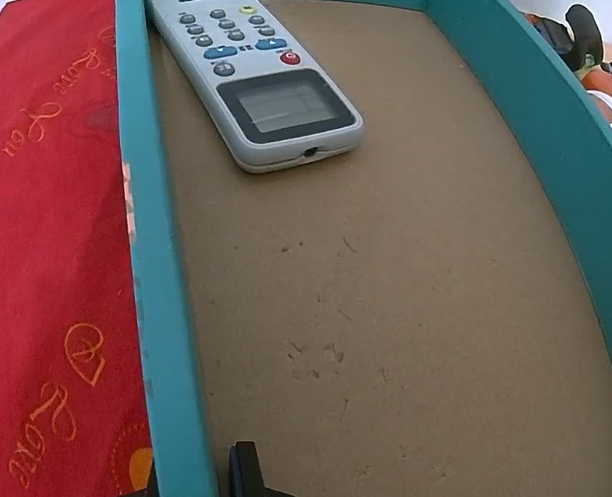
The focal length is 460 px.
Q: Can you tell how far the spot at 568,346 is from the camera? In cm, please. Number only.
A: 16.2
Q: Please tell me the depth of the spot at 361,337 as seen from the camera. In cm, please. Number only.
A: 14.5
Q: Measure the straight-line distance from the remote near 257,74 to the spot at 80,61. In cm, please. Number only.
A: 8.8
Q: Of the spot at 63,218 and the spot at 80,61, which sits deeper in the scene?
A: spot at 80,61
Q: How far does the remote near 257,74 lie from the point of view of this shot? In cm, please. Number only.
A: 17.7
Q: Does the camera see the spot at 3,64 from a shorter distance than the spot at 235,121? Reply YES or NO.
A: NO
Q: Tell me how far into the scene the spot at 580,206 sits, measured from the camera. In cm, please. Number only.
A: 18.0
